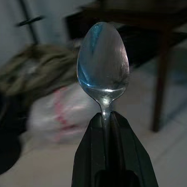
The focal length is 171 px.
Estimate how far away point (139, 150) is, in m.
0.075
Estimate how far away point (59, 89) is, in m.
1.077
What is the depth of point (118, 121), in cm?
8.9
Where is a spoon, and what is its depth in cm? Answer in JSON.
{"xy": [103, 65], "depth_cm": 12.1}
